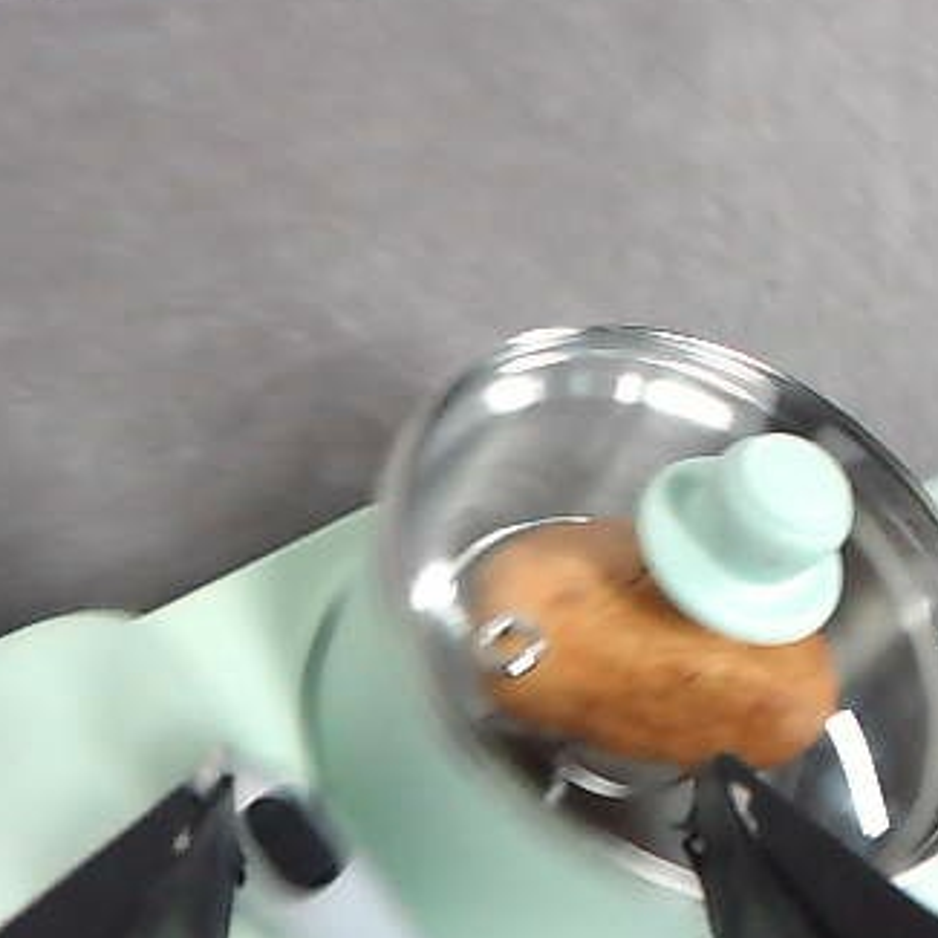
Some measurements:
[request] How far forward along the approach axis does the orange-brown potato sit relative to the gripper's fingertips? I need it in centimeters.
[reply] Approximately 14.9 centimeters
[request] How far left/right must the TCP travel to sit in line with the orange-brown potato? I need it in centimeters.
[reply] 3.8 centimeters to the right
